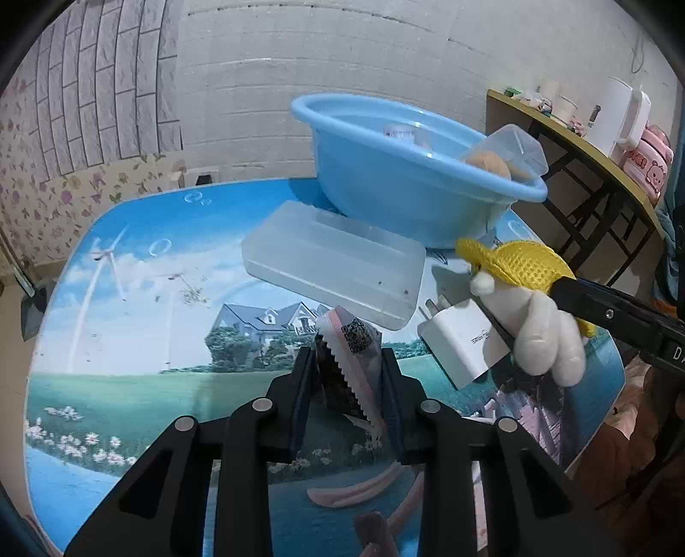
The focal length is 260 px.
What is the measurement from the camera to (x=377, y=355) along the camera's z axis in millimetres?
107

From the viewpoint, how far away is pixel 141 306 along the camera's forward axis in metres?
0.142

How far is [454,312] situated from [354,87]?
671 millimetres

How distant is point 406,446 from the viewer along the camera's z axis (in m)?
0.064

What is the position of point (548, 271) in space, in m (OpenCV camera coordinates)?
(0.122, -0.009, 0.122)

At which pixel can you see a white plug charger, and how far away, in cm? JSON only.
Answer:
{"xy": [465, 341], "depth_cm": 13.4}

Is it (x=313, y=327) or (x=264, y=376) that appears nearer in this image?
(x=264, y=376)

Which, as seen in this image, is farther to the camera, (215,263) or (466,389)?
(215,263)

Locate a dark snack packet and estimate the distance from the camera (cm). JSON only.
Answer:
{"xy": [349, 369], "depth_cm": 9.8}

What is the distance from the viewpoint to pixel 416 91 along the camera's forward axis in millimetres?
570

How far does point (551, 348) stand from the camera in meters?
0.090

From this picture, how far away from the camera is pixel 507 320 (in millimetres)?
131

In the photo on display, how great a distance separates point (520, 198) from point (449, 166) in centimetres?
6.0

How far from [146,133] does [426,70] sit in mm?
797

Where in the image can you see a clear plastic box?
(334,262)

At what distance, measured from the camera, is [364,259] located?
0.157 meters

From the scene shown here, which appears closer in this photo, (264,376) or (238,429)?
(238,429)

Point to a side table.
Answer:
(600,150)

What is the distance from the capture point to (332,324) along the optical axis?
10.6cm

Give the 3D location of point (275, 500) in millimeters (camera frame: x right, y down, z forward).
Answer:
(-32, 98, 88)

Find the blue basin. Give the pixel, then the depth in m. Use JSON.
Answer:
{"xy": [407, 189], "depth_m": 0.163}

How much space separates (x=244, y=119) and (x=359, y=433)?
0.724 metres
